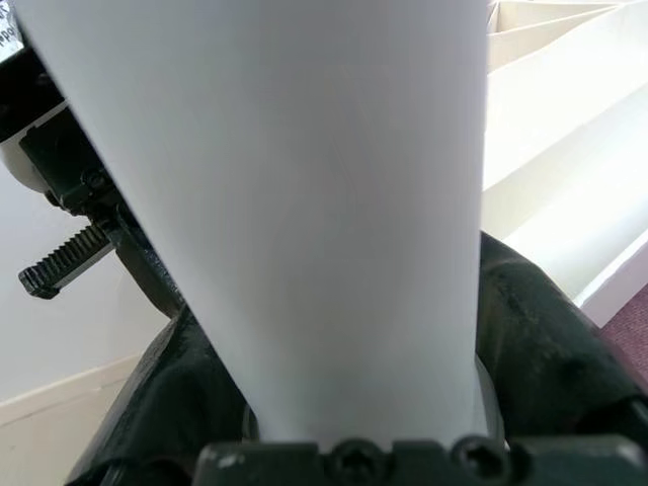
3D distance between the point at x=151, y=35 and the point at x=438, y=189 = 0.041 m
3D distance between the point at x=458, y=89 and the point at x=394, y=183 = 0.014 m
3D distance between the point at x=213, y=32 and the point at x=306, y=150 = 0.016 m
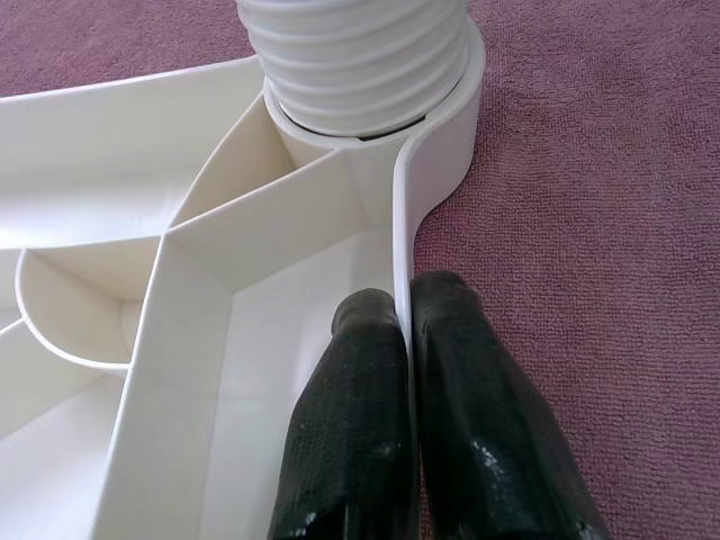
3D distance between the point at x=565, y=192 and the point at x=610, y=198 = 0.012 m
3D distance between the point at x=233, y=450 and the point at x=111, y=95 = 0.129 m
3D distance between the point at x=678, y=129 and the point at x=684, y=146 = 0.006 m
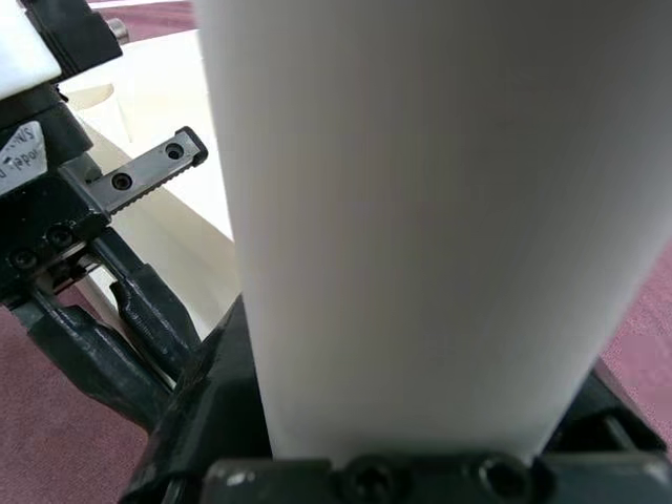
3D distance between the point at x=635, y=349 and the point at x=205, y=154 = 0.235 m
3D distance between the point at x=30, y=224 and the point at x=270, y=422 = 0.088 m
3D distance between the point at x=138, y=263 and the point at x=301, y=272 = 0.101 m
